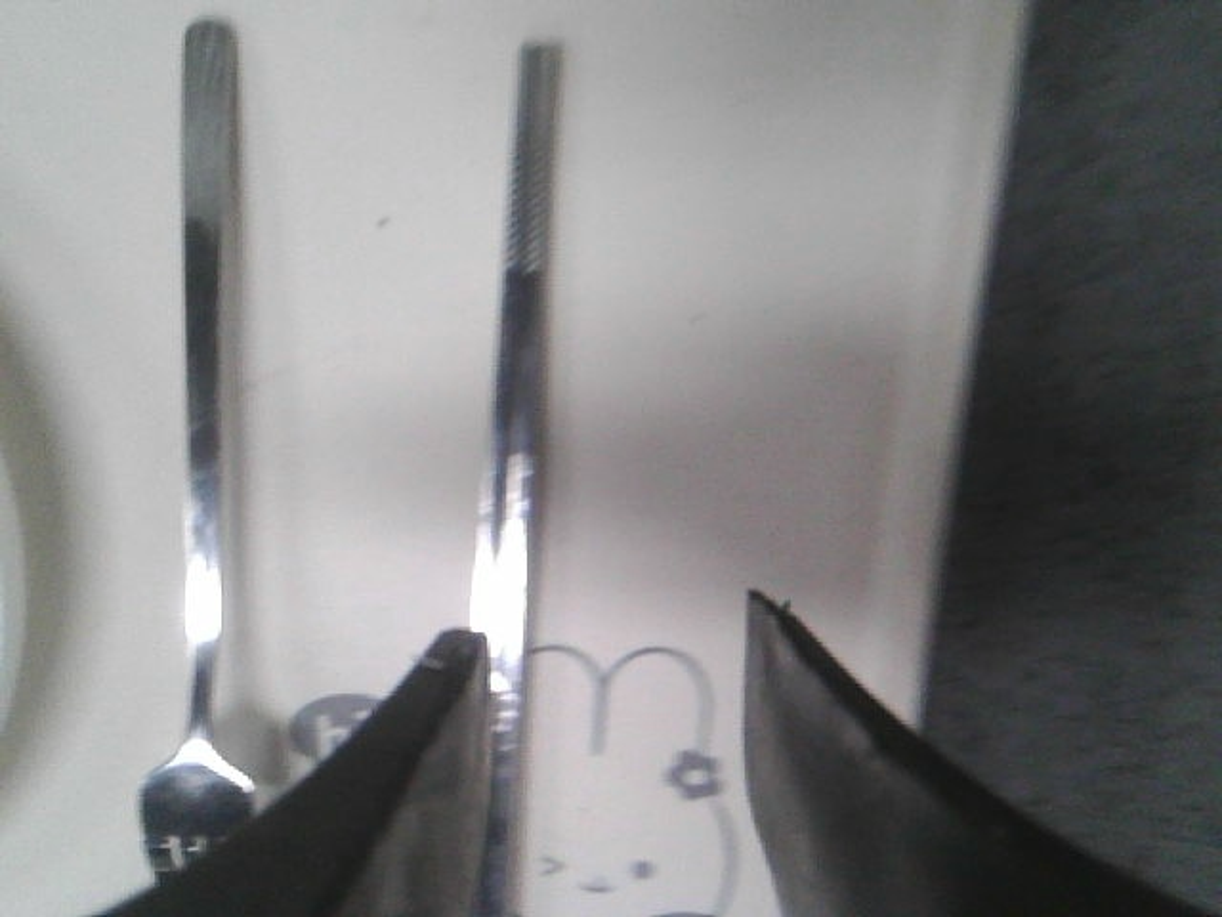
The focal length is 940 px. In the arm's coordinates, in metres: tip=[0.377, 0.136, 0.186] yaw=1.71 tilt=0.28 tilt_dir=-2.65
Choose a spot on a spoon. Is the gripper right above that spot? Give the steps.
Spoon: at (197, 797)
Spot straight below the gripper: (662, 558)
Offset right in the picture ≈ -0.091 m
Offset up in the picture ≈ -0.044 m
Picture right, in the arm's axes = (cos(yaw), sin(yaw)) = (cos(1.71), sin(1.71)) = (-0.139, 0.990)
Picture up, in the arm's axes = (-sin(yaw), cos(yaw)) = (-0.990, -0.139)
Move = offset right × picture right + offset up × picture up = -0.091 × (-0.139, 0.990) + (-0.044) × (-0.990, -0.139) = (0.056, -0.084) m
Target = tip + move = (0.377, 0.136) + (0.056, -0.084) = (0.433, 0.052) m
Distance to move = √(0.056² + (-0.084)²) = 0.101 m
Lined up (within 0.02 m)? 0.101 ≥ 0.02, so no
